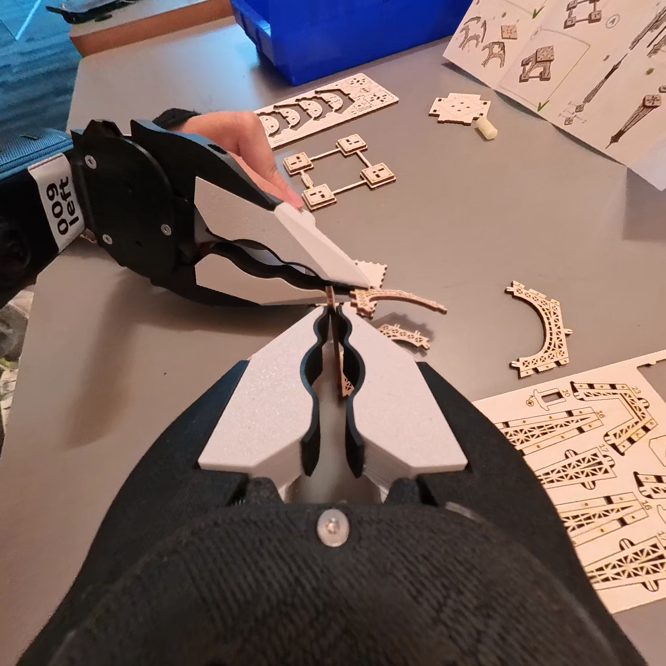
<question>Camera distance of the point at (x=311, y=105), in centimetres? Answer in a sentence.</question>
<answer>Seen from the camera, the point at (x=311, y=105) lies at a depth of 33.0 centimetres.</answer>
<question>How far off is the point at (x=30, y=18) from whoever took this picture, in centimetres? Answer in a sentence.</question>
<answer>Relative to the camera, the point at (x=30, y=18) sits at a depth of 335.3 centimetres.</answer>
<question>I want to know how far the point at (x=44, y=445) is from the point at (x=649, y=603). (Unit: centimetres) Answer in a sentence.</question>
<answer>A straight line from the point at (x=44, y=445) to the point at (x=649, y=603) would be 31.1 centimetres long.</answer>
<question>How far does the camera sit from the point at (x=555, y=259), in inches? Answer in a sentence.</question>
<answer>The range from the camera to the point at (x=555, y=259) is 7.7 inches.</answer>
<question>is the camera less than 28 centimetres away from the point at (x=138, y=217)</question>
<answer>Yes</answer>
